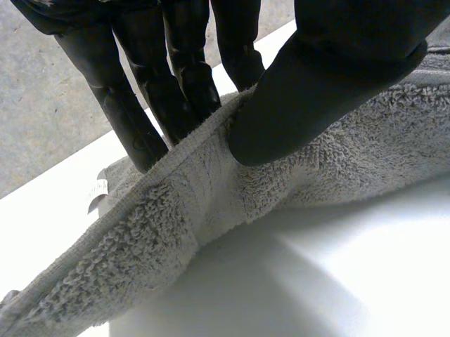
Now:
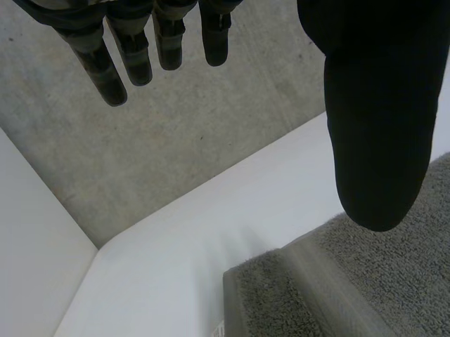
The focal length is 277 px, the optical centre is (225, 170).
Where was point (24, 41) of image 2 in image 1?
out of view
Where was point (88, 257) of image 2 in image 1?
out of view
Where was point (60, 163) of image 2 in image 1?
out of view
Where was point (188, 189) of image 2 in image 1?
[46, 167]
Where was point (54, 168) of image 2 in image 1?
out of view
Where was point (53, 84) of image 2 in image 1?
out of view
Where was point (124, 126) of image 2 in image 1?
out of view
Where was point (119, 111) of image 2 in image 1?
out of view
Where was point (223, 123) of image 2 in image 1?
[80, 94]
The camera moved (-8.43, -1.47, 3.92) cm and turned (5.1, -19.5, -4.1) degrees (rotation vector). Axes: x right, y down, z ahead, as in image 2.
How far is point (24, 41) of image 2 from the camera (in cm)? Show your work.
In image 1: out of view, so can't triangulate
Depth ≈ 56.1 cm
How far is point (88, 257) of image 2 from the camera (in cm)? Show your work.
In image 1: out of view, so can't triangulate
Depth ≈ 60.1 cm
